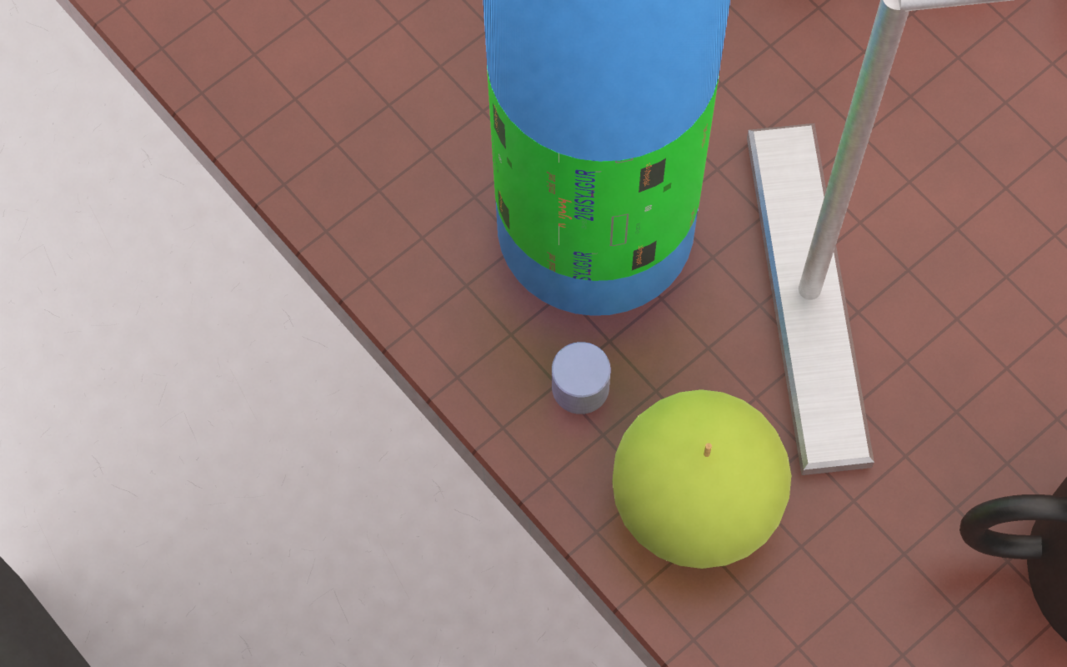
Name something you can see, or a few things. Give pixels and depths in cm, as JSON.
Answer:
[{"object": "cylinder", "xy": [580, 378], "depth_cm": 88.1}]

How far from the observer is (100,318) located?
1781 mm

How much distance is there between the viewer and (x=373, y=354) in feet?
3.06

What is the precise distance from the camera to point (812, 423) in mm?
885

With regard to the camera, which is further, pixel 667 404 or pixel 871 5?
pixel 871 5

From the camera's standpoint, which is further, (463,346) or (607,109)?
(463,346)

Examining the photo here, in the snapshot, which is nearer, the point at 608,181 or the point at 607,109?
the point at 607,109

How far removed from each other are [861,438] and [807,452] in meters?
0.02

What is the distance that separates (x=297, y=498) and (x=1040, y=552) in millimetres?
962

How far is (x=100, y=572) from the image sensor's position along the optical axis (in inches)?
66.97

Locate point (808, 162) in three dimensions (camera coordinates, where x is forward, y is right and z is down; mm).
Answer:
(929, 122, -76)

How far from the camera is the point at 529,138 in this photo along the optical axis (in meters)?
0.78

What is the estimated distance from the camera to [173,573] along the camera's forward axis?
1700 mm

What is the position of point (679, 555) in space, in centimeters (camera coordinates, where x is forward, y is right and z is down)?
(83.5, 5.8, 8.9)

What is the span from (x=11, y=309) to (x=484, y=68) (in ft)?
3.06

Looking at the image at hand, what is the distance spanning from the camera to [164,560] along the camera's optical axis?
1.70 meters

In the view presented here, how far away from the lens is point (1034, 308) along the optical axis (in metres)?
0.92

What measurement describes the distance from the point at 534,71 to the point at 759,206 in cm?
22.8
